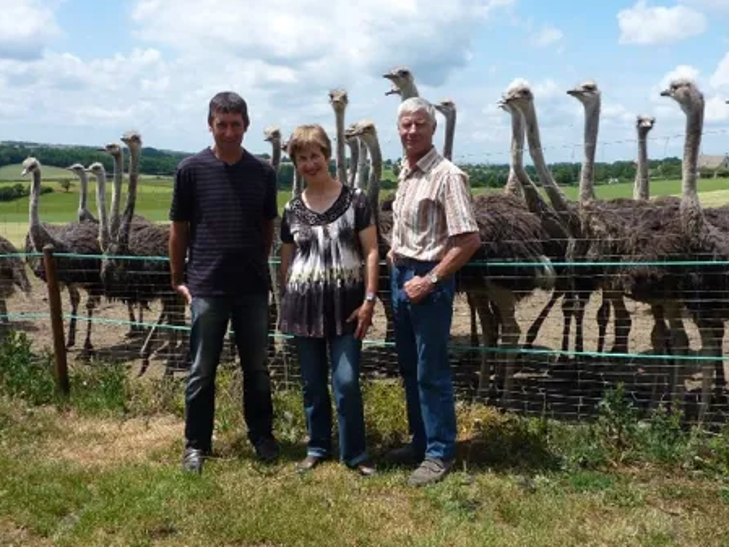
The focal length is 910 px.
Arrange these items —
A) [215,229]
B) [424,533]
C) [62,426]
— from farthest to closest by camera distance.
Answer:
[62,426] → [215,229] → [424,533]

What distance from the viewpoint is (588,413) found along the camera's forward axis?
21.9ft

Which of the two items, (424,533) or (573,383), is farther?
(573,383)

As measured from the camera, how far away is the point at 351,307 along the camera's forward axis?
501 centimetres

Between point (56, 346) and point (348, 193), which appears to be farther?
point (56, 346)

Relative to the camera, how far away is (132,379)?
291 inches

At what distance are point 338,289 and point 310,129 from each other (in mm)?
899

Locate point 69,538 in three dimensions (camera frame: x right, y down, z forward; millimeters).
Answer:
(-1446, 1296, 4521)

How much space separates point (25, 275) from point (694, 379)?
7157 millimetres

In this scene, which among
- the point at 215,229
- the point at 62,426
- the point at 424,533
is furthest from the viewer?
the point at 62,426

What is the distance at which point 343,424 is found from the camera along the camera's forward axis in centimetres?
522

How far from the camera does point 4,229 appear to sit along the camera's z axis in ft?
83.5

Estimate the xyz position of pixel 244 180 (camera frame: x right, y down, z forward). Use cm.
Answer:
(-68, -53, 521)

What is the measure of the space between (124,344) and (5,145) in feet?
98.2

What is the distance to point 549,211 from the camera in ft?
23.1

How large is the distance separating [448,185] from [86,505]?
2557 mm

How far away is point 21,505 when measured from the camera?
4.91 metres

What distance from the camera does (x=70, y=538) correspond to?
4525 mm

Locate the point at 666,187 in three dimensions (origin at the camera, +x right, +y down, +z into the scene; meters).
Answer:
(4.31, -1.23, 12.87)

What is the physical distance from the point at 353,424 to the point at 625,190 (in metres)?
9.96

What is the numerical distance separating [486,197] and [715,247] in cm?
211

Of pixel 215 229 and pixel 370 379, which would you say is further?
pixel 370 379

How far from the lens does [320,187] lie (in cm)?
509
